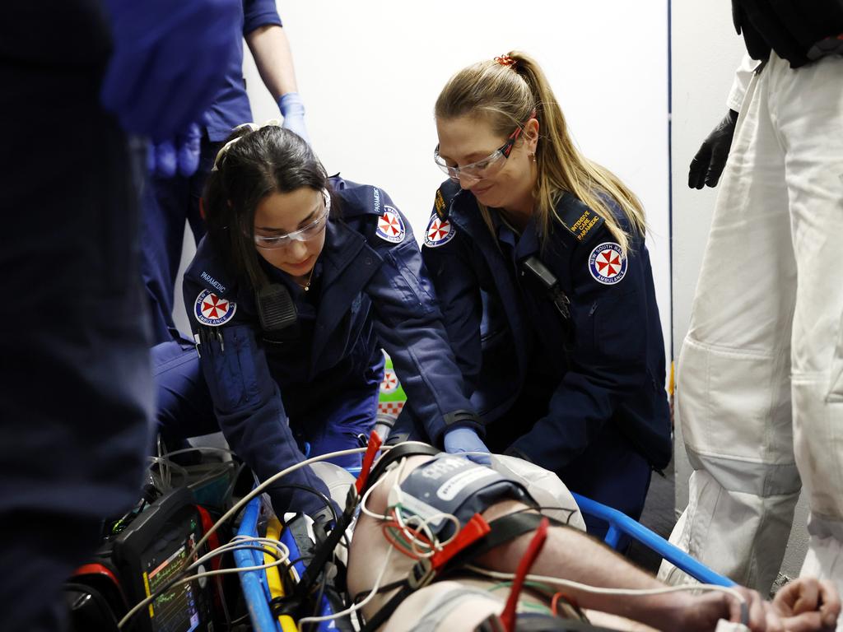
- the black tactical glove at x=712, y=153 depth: 198.4 centimetres
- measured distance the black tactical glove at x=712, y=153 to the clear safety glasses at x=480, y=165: 38.3 centimetres
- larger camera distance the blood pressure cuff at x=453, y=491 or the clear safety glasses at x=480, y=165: the clear safety glasses
